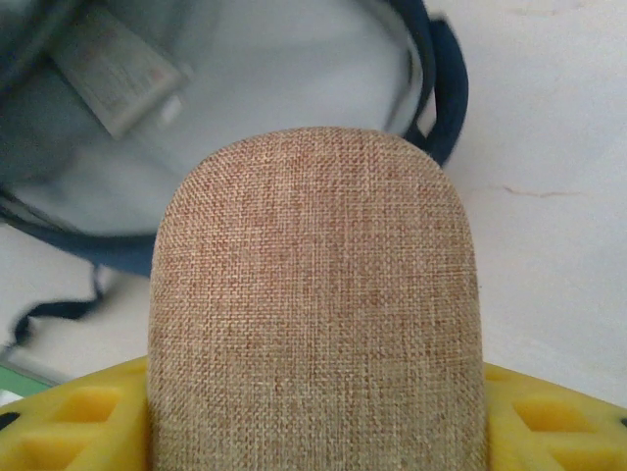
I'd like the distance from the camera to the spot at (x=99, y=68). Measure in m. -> ~0.301 meters
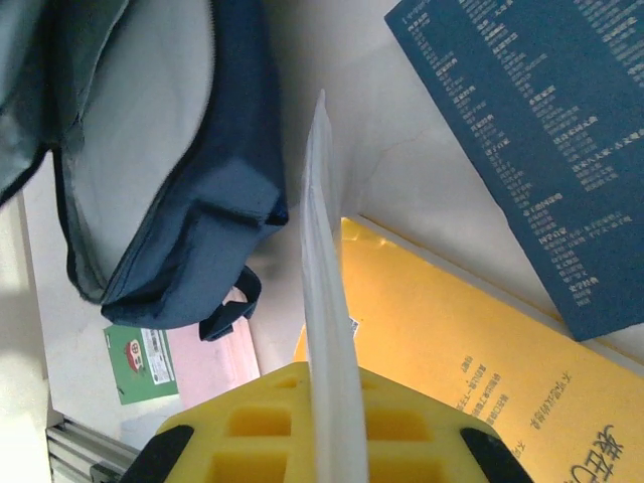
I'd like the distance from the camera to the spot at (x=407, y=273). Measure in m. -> ~0.211 meters
